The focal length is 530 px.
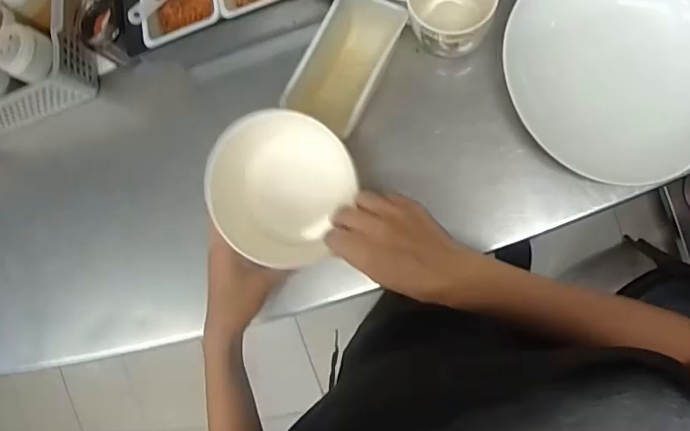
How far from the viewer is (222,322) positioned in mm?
468

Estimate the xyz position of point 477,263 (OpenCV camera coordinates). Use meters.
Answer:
(0.097, 0.037, 0.389)

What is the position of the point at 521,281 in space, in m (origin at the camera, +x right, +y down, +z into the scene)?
(0.127, 0.051, 0.377)

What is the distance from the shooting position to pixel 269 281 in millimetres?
484

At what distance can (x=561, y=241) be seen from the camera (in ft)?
4.28

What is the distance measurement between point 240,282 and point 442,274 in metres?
0.18

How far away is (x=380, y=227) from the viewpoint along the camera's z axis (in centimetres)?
42.2

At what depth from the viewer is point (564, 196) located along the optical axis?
0.52 metres

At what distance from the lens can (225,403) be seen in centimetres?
45.5

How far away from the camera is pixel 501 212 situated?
21.07 inches

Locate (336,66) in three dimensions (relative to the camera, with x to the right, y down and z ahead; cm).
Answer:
(-1.1, -15.5, 55.0)

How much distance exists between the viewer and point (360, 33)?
544 mm

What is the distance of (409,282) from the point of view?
1.335ft
